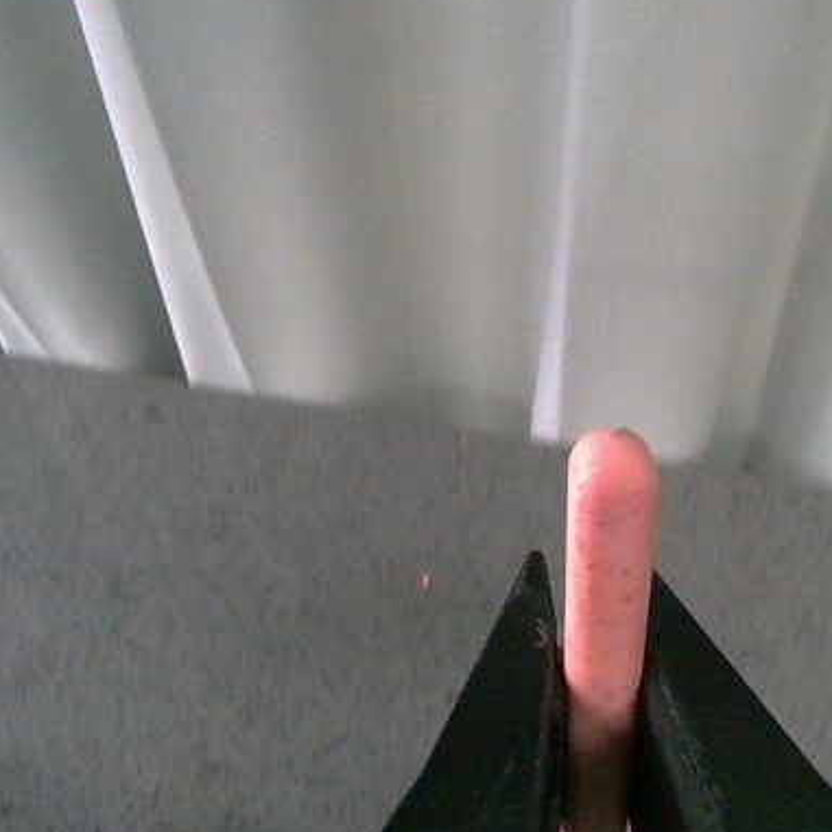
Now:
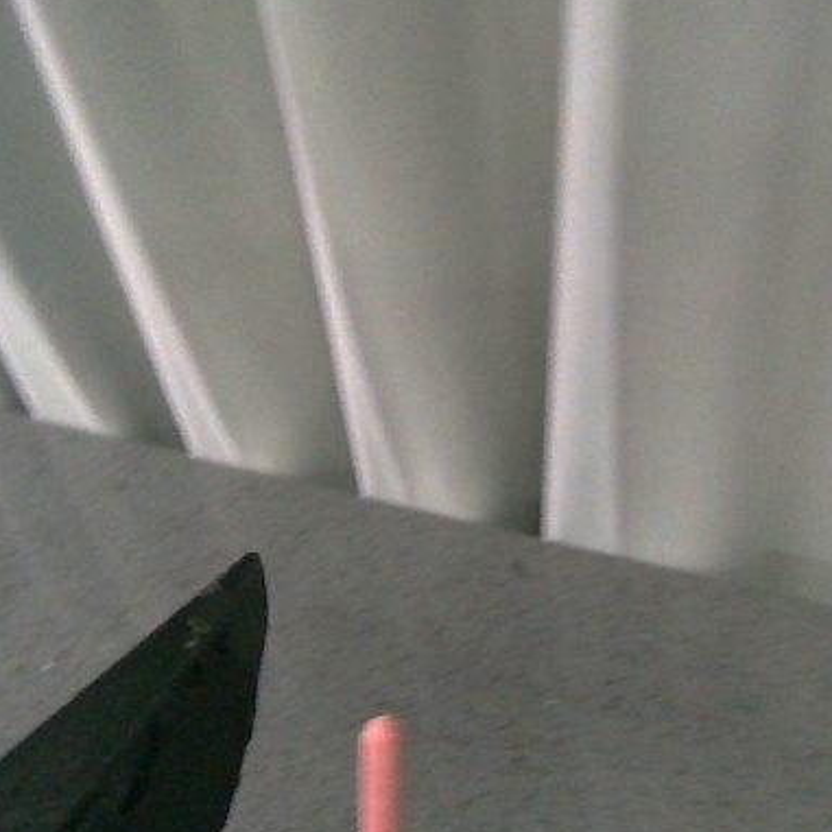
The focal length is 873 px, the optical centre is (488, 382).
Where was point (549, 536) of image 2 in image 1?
[187, 379]
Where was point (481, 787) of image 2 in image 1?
[70, 622]
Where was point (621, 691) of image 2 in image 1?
[229, 520]
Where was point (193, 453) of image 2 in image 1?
out of view
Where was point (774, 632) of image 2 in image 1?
[389, 454]
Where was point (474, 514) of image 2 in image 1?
[117, 363]
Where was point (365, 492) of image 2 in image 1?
[3, 348]
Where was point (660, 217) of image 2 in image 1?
[168, 17]
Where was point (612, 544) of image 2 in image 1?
[245, 383]
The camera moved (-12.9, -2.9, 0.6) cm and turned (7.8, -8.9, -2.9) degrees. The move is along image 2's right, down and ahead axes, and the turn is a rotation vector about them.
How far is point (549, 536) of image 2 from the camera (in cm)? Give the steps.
In image 1: (187, 379)
Lens distortion: small
Corrected for the turn = (187, 379) rotated by (-7.8, 8.9, 2.9) degrees = (328, 485)
Disparity in x = 328 − 549 = -221 px
Pixels from centre = 328 − 488 = -160 px
Depth = (focal length × move right − pixels from centre × move ahead) / disparity = (873 × (-12.9) − (-160) × 0.6) / (-221) = (-11261.7 − (-96)) / (-221) = -11165.7 / (-221) = 50.5 cm
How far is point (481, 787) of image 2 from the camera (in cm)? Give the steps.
In image 1: (70, 622)
Lens distortion: small
Corrected for the turn = (70, 622) rotated by (-7.8, 8.9, 2.9) degrees = (198, 718)
Disparity in x = 198 − 481 = -283 px
Pixels from centre = 198 − 488 = -290 px
Depth = (focal length × move right − pixels from centre × move ahead) / disparity = (873 × (-12.9) − (-290) × 0.6) / (-283) = (-11261.7 − (-174)) / (-283) = -11087.7 / (-283) = 39.2 cm
